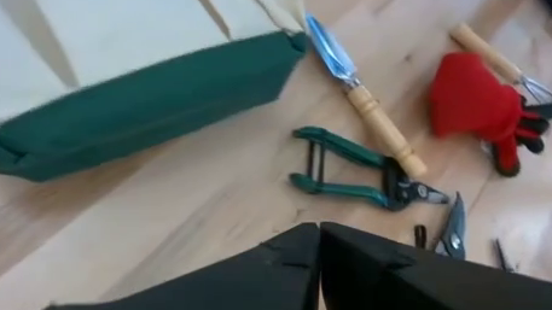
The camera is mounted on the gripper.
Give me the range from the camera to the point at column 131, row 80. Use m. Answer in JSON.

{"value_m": 0.19}

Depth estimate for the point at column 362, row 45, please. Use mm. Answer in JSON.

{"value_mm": 376}

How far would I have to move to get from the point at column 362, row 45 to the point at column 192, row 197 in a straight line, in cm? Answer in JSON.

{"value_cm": 22}

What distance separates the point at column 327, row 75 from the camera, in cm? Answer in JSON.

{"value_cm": 35}

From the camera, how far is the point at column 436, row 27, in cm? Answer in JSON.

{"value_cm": 43}

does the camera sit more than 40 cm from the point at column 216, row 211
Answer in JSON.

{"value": false}

